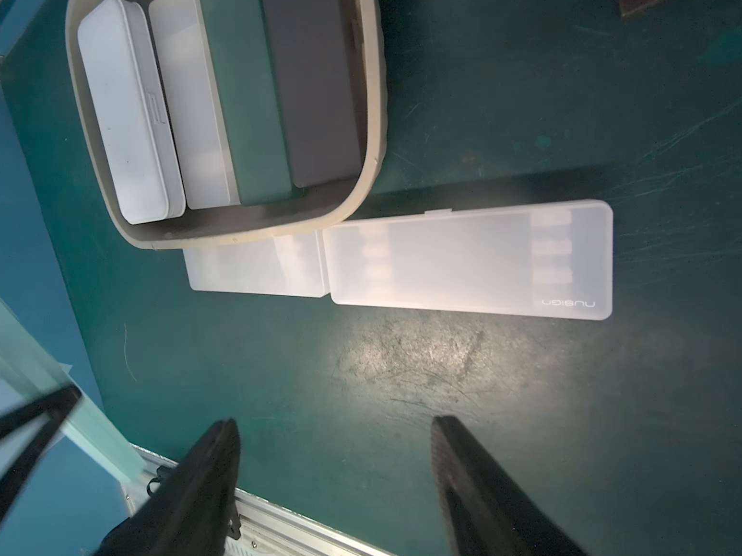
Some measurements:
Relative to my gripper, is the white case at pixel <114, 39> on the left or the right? To grasp the white case at pixel <114, 39>, the jaws have to slide left.
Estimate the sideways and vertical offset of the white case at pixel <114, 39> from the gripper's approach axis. The in-plane displacement from the gripper axis to the white case at pixel <114, 39> amounts to 8.2 inches left and 5.1 inches up.
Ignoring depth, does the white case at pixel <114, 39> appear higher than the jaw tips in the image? Yes.
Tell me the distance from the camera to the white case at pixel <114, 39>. The white case at pixel <114, 39> lies at roughly 12.1 inches from the camera.
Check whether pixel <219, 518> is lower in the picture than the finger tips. Yes.
